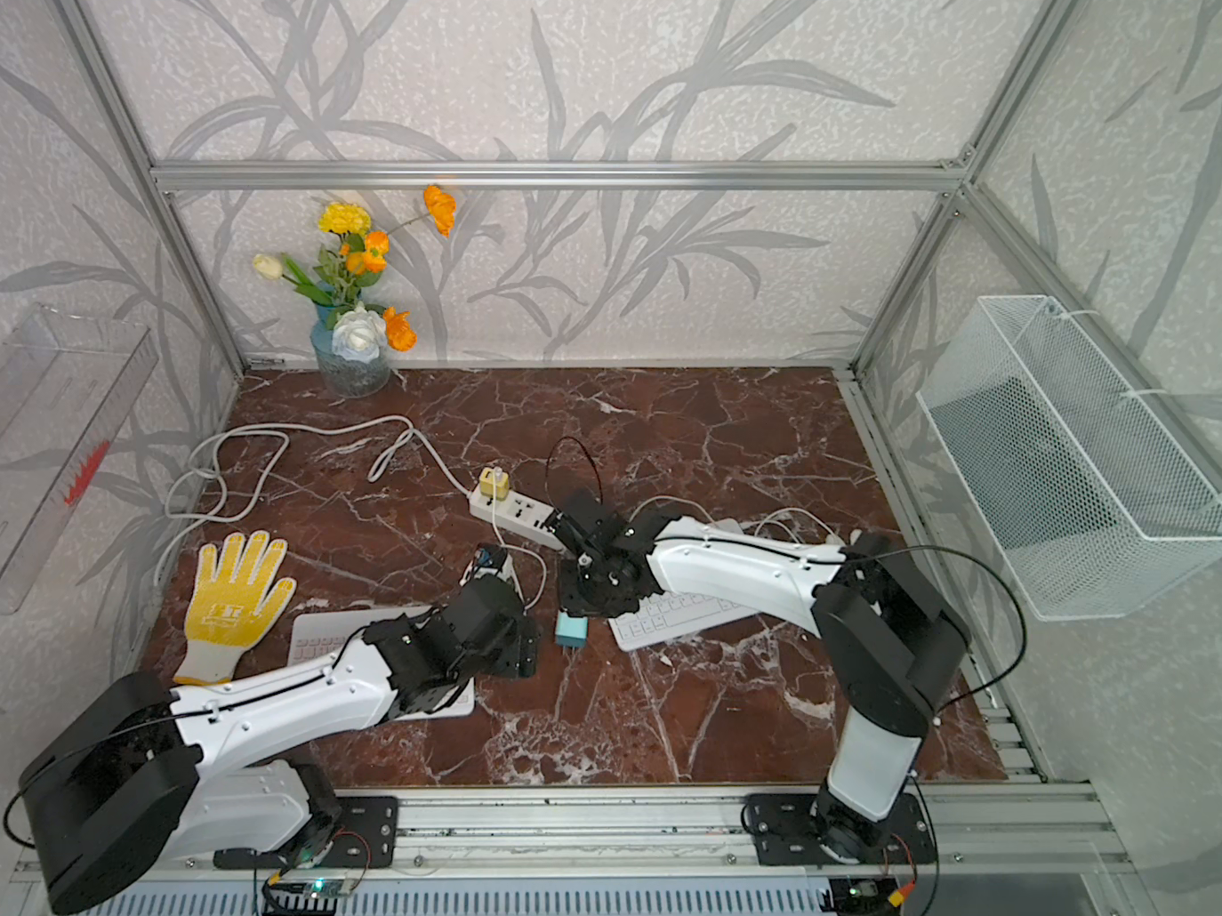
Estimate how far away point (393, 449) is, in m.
1.106
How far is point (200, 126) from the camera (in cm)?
92.3
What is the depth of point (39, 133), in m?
0.773
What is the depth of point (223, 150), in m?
0.948
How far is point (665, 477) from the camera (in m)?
1.073
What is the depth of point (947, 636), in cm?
50.1
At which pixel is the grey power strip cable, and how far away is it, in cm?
(271, 429), 113.7 cm
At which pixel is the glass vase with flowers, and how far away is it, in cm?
(353, 340), 90.1 cm
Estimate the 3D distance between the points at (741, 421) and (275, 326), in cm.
86.1
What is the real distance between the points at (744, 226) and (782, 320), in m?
0.233
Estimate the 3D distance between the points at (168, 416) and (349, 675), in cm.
69.2
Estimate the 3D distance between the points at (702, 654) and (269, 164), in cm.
92.7
